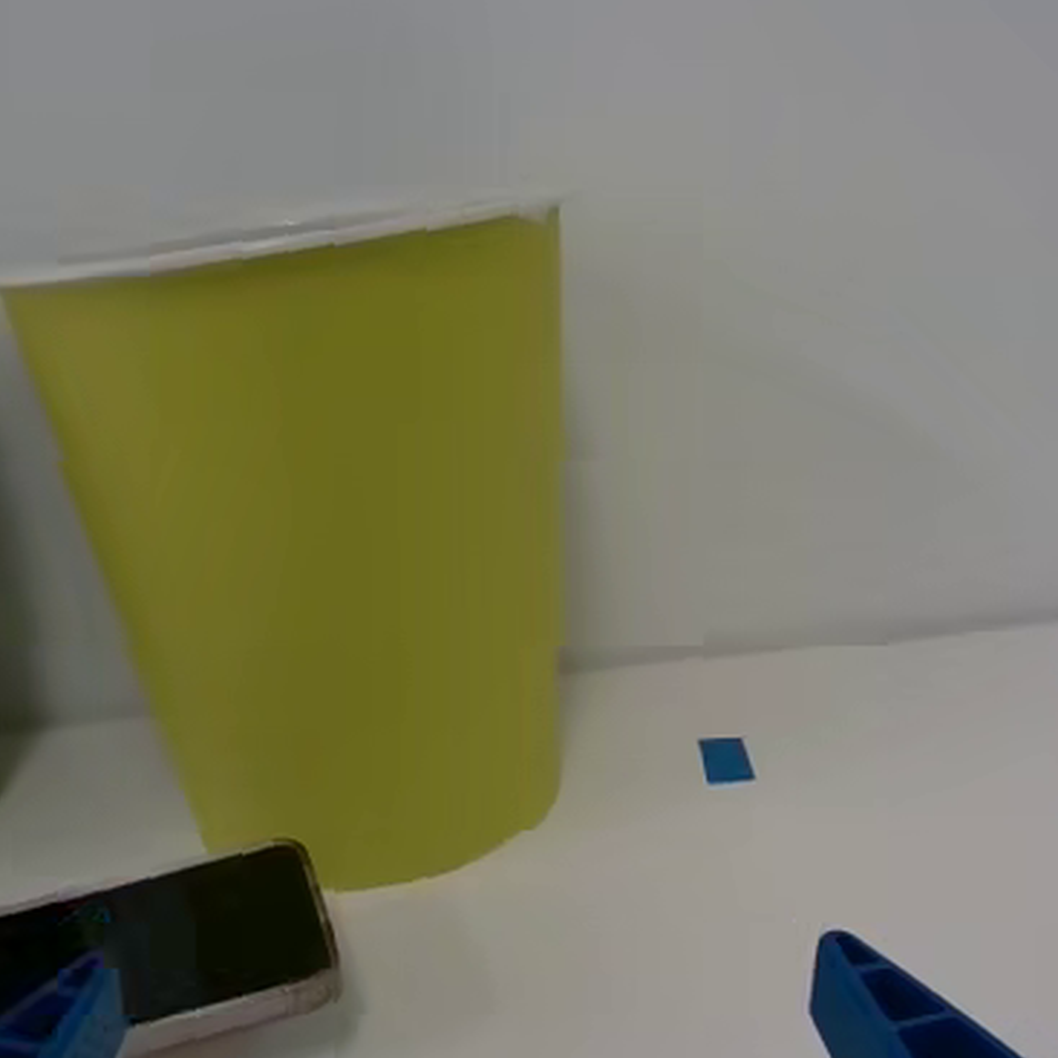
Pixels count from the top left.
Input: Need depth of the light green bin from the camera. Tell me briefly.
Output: 14.2 inches, roughly.
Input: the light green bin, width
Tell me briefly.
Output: Roughly 6.5 inches.
